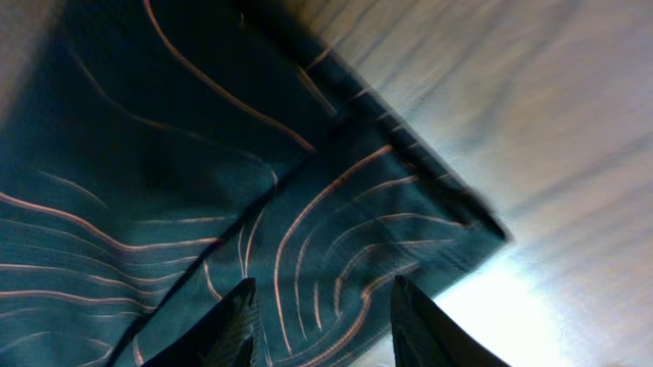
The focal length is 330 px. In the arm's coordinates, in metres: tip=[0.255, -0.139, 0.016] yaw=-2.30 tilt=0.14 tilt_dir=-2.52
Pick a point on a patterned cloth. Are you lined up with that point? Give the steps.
Patterned cloth: at (211, 166)
Spot straight below the gripper: (312, 241)
Gap right in the image ≈ -0.032 m
Gap up in the image ≈ 0.032 m
Image right, in the arm's axes = (cos(yaw), sin(yaw)) = (cos(-2.30), sin(-2.30)) = (-0.666, -0.746)
Image up, in the arm's axes = (-sin(yaw), cos(yaw)) = (0.746, -0.666)
Move = gap right × image right + gap up × image up = -0.032 × (-0.666, -0.746) + 0.032 × (0.746, -0.666) = (0.045, 0.003) m
Target = tip + move = (0.255, -0.139) + (0.045, 0.003) = (0.300, -0.136) m
Distance to move = √(0.045² + 0.003²) = 0.045 m
Lined up (within 0.02 m)? 0.045 ≥ 0.02, so no
